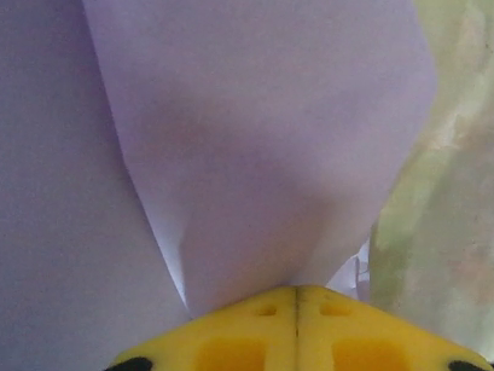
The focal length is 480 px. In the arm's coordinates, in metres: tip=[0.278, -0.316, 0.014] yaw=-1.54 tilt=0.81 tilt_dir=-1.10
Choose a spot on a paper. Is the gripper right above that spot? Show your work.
Paper: pixel (257, 61)
Spot straight below the gripper: (297, 281)
Gap right in the image ≈ -0.011 m
Gap up in the image ≈ 0.044 m
Image right, in the arm's axes = (cos(yaw), sin(yaw)) = (cos(-1.54), sin(-1.54)) = (0.031, -1.000)
Image up, in the arm's axes = (-sin(yaw), cos(yaw)) = (1.000, 0.031)
Move = gap right · image right + gap up · image up = -0.011 · (0.031, -1.000) + 0.044 · (1.000, 0.031) = (0.044, 0.012) m
Target = tip + move = (0.278, -0.316) + (0.044, 0.012) = (0.322, -0.304) m
Length of the move = √(0.044² + 0.012²) = 0.046 m
Lined up (within 0.02 m)? 0.046 ≥ 0.02, so no
